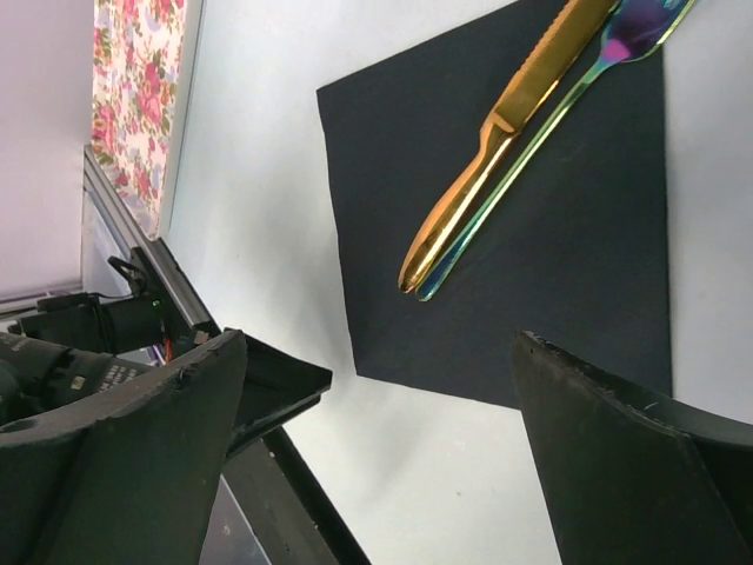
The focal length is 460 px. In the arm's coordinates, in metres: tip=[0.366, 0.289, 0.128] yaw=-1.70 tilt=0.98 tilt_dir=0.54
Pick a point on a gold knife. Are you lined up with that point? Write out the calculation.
Gold knife: pixel (506, 130)
Going straight down, the gripper lands at: (531, 289)
Offset right in the picture ≈ -0.013 m
Offset up in the picture ≈ 0.077 m
Picture right, in the arm's axes = (cos(yaw), sin(yaw)) = (cos(-1.70), sin(-1.70)) = (-0.129, -0.992)
Picture up, in the arm's axes = (-sin(yaw), cos(yaw)) = (0.992, -0.129)
Move = offset right * picture right + offset up * picture up = -0.013 * (-0.129, -0.992) + 0.077 * (0.992, -0.129) = (0.078, 0.003) m
Target = tip + move = (0.366, 0.289) + (0.078, 0.003) = (0.444, 0.292) m
Distance to move = sqrt(0.078^2 + 0.003^2) = 0.078 m
Lined up (within 0.02 m)? 0.078 >= 0.02, so no
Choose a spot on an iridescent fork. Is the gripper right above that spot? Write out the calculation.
Iridescent fork: pixel (565, 100)
Going straight down, the gripper lands at: (531, 289)
Offset right in the picture ≈ 0.014 m
Offset up in the picture ≈ 0.087 m
Picture right, in the arm's axes = (cos(yaw), sin(yaw)) = (cos(-1.70), sin(-1.70)) = (-0.129, -0.992)
Picture up, in the arm's axes = (-sin(yaw), cos(yaw)) = (0.992, -0.129)
Move = offset right * picture right + offset up * picture up = 0.014 * (-0.129, -0.992) + 0.087 * (0.992, -0.129) = (0.084, -0.025) m
Target = tip + move = (0.366, 0.289) + (0.084, -0.025) = (0.450, 0.264) m
Distance to move = sqrt(0.084^2 + (-0.025)^2) = 0.088 m
Lined up (within 0.02 m)? 0.088 >= 0.02, so no
